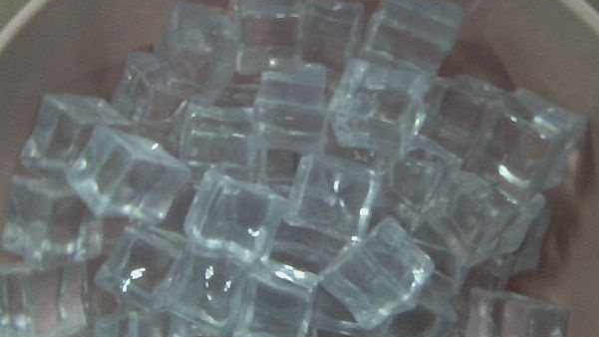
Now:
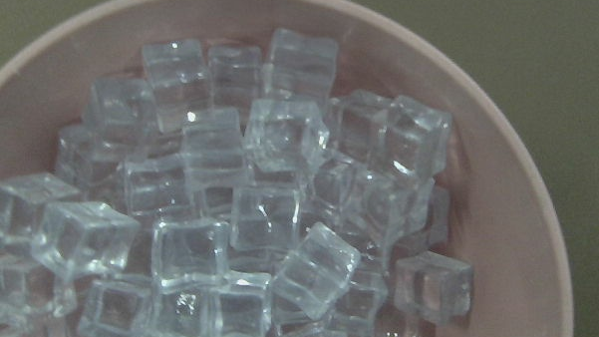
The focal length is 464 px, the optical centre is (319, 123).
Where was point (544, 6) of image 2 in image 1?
out of view
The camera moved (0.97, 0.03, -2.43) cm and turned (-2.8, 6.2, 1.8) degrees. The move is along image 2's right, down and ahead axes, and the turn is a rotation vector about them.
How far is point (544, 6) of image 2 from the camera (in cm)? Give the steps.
In image 1: out of view, so can't triangulate
Depth by eye ~ 23.2 cm
